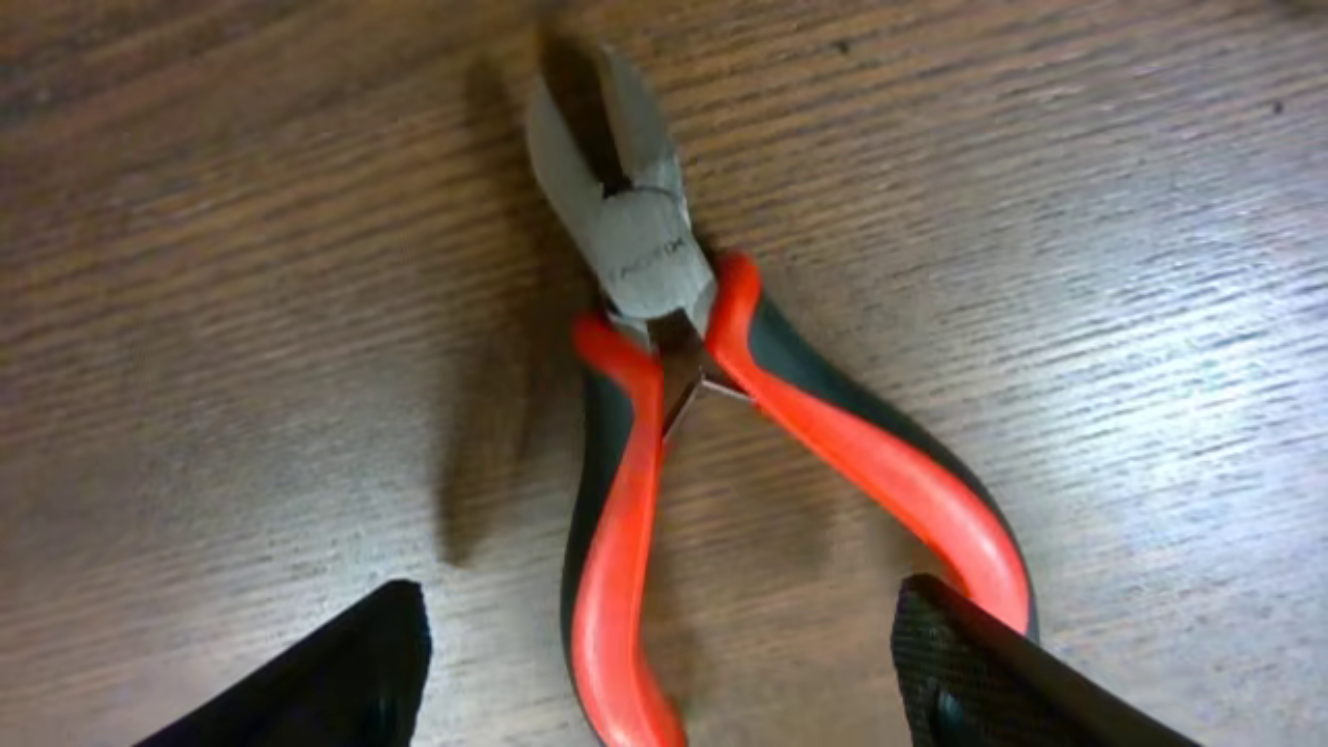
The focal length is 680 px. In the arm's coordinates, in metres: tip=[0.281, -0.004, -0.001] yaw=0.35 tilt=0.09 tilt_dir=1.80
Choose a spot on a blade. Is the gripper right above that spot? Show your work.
Blade: pixel (573, 194)
Spot straight below the gripper: (658, 563)
Offset right in the image ~ -0.010 m
Offset up in the image ~ 0.057 m
Image right, in the arm's axes = (cos(yaw), sin(yaw)) = (cos(0.35), sin(0.35)) = (0.939, 0.343)
Image up, in the arm's axes = (-sin(yaw), cos(yaw)) = (-0.343, 0.939)
Move = offset right * image right + offset up * image up = -0.010 * (0.939, 0.343) + 0.057 * (-0.343, 0.939) = (-0.029, 0.050) m
New position = tip + move = (0.281, -0.004) + (-0.029, 0.050) = (0.252, 0.046) m
Length of the move = sqrt((-0.029)**2 + 0.050**2) = 0.058 m
Lined up (within 0.02 m)? 0.058 >= 0.02, so no
